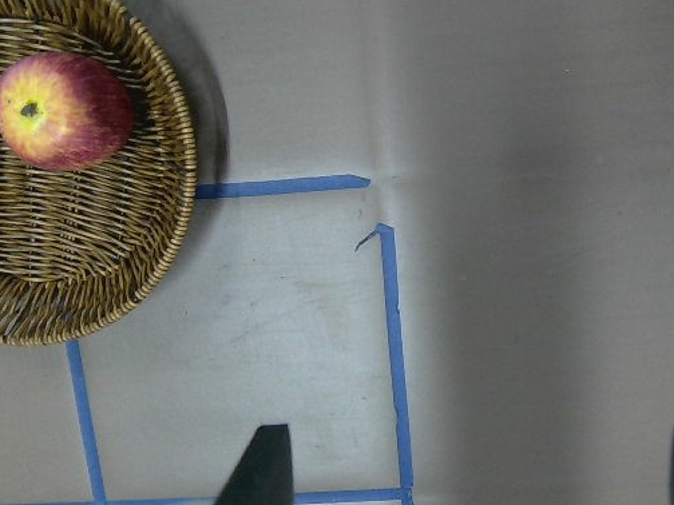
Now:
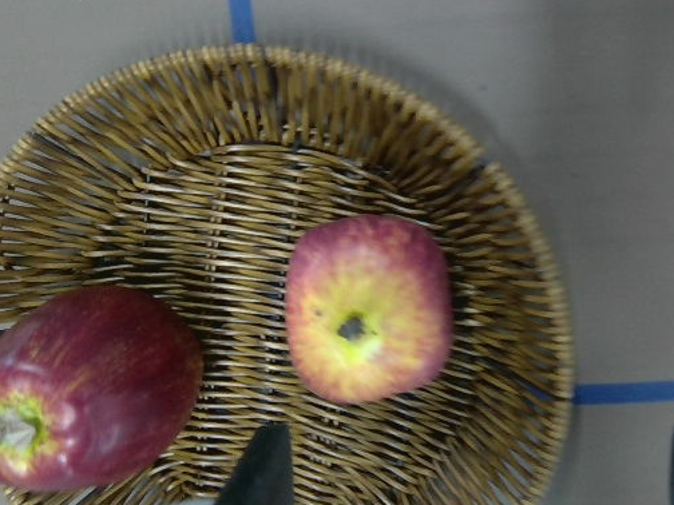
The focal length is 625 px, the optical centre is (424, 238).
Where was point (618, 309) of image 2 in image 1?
[255, 128]
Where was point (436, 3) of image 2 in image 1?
out of view
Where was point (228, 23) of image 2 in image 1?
out of view
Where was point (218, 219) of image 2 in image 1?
out of view
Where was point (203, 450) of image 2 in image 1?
out of view
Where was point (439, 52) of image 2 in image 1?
out of view
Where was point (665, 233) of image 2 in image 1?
[279, 75]
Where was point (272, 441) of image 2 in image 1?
on the gripper
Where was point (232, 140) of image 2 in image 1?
out of view
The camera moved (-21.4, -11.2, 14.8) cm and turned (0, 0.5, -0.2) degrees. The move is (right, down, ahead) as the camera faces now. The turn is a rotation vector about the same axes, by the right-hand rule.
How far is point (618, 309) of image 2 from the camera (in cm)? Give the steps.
Same point in image 1: (255, 128)
Lens distortion: small
With the camera's turn undone = (255, 128) rotated by (0, -0.5, 0.2) degrees = (250, 127)
Parallax in x = 250 - 618 = -368 px
Pixels from centre = 250 - 424 = -174 px
Depth = (focal length * move right - pixels from centre * move ahead) / parallax = (625 * (-21.4) - (-174) * 14.8) / (-368) = (-13375 - (-2575.2)) / (-368) = -10799.8 / (-368) = 29.3 cm
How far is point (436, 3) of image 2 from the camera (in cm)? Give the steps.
Same point in image 1: out of view, so can't triangulate
Estimated depth: about 27.0 cm
